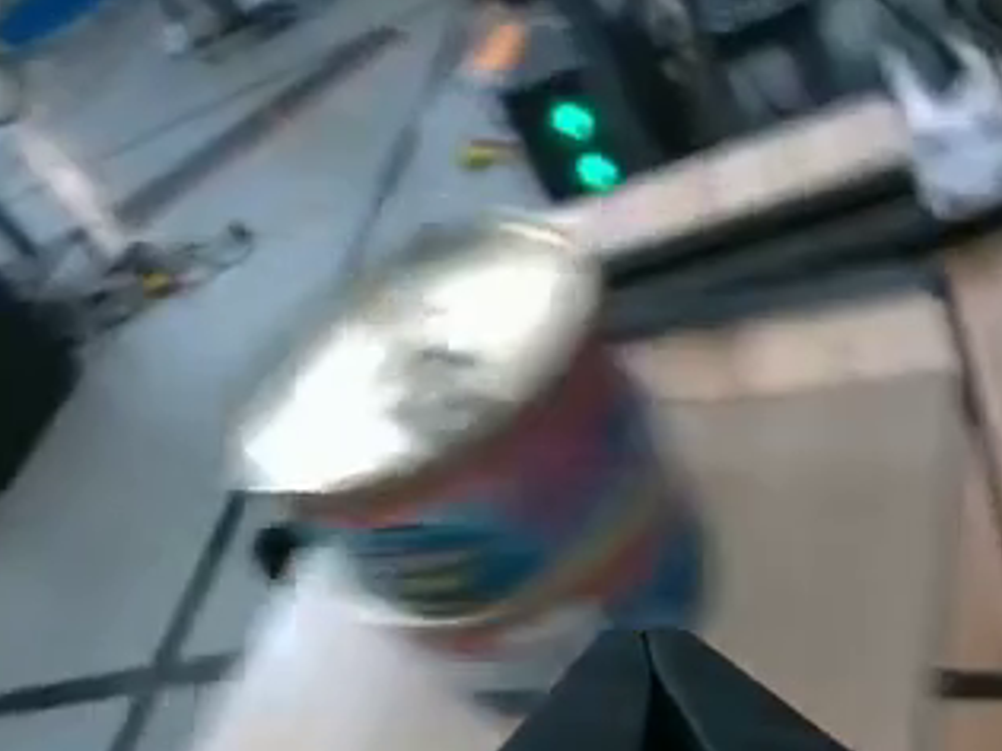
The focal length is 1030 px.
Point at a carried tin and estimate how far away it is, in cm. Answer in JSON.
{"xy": [446, 437], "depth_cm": 19.1}
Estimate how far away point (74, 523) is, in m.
2.699
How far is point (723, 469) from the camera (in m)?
0.278
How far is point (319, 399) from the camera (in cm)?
22.2
